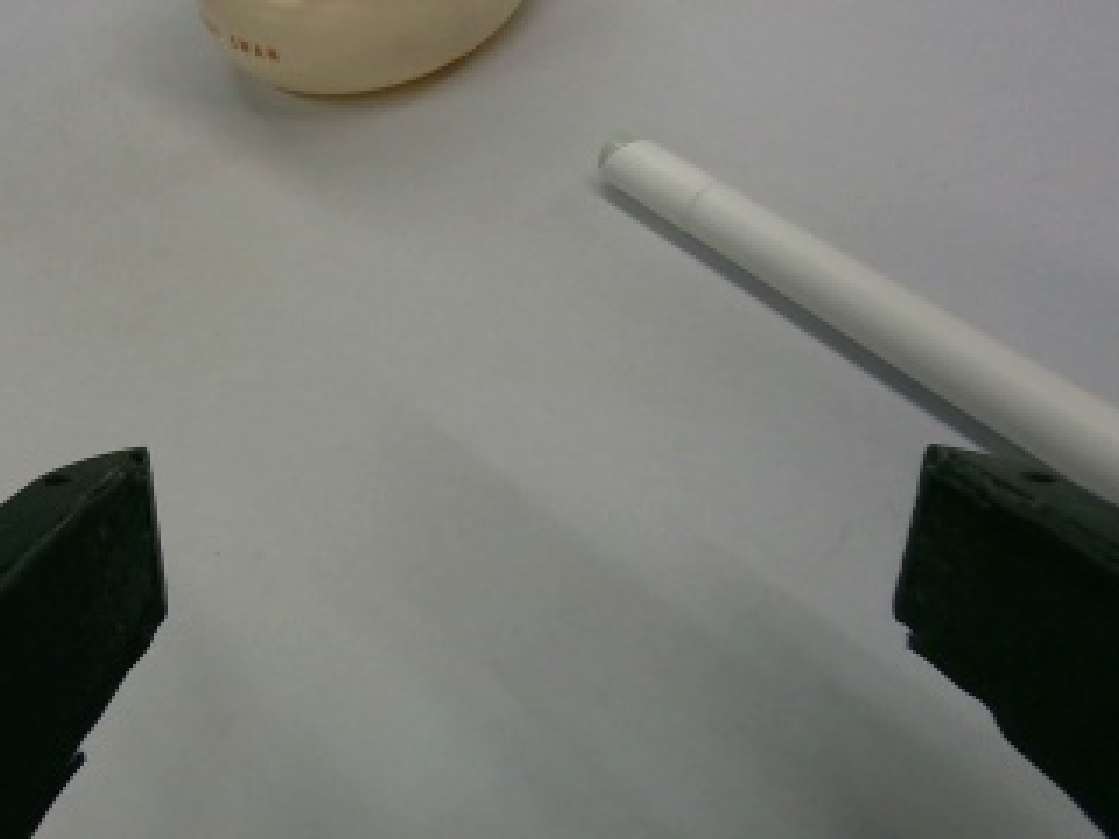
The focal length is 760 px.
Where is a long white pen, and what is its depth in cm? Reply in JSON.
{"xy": [903, 344], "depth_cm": 14.1}
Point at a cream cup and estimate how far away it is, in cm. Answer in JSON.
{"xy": [354, 43], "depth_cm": 19.3}
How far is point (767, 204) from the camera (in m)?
0.169
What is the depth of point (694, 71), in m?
0.196
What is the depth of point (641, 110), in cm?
19.2
